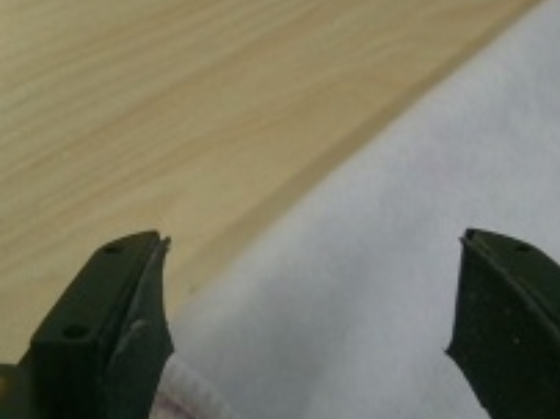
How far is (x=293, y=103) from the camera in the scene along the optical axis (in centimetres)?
20.5

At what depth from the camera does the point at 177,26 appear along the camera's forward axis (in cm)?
21.3

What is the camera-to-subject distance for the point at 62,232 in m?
0.156

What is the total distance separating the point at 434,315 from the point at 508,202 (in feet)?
0.182

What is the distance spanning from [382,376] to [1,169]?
114 mm

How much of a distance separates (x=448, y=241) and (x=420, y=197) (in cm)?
1.5

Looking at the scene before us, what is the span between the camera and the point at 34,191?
0.160 meters

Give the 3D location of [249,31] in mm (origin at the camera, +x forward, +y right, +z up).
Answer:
(221, -11, 65)

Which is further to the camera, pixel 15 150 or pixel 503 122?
pixel 503 122

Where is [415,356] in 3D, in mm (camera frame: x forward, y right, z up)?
(147, 33, -36)

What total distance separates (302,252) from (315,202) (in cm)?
2.2

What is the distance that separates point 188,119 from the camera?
0.621ft

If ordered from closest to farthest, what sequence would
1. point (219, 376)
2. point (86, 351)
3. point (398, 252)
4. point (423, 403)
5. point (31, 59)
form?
1. point (86, 351)
2. point (219, 376)
3. point (423, 403)
4. point (398, 252)
5. point (31, 59)

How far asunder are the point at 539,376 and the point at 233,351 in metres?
0.055

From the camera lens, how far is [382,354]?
0.460 ft

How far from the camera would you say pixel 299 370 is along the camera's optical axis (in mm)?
121

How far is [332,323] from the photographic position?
13.5cm

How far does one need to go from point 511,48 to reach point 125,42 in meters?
0.140

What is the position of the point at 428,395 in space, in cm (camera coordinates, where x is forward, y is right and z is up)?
(14.2, 3.5, -4.4)

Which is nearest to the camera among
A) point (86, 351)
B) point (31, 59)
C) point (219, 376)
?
point (86, 351)

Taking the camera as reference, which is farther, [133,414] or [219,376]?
[219,376]

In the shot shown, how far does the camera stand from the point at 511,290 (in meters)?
0.083

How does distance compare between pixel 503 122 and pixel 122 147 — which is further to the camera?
pixel 503 122
